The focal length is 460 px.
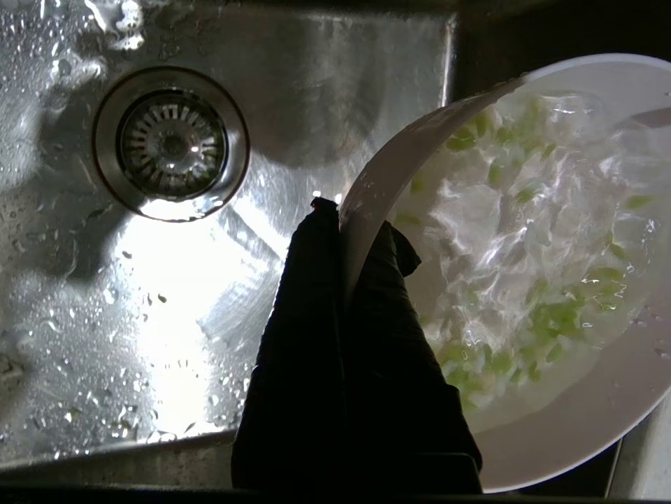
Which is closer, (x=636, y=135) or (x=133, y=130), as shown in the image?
(x=636, y=135)

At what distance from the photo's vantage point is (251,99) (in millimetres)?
349

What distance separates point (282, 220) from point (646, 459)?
304mm

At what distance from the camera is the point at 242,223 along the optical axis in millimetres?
376

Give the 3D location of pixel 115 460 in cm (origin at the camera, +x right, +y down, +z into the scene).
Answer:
(-19.8, 18.8, 39.1)

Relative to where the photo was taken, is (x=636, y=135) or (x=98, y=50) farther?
(x=98, y=50)

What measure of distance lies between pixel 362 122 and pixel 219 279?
17.8 cm

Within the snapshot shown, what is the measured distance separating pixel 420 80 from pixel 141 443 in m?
0.402

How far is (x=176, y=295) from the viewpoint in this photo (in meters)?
0.375

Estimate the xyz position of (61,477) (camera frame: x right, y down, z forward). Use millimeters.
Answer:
(-242, 199, 377)

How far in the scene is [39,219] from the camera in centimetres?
32.0

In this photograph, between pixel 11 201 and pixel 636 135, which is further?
pixel 11 201

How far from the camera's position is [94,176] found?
12.87 inches

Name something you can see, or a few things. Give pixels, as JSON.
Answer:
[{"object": "bowl", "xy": [537, 280]}]

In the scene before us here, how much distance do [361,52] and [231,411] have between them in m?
0.334

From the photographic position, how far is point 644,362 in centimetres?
18.8

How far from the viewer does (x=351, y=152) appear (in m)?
0.388

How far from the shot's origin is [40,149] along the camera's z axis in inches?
12.11
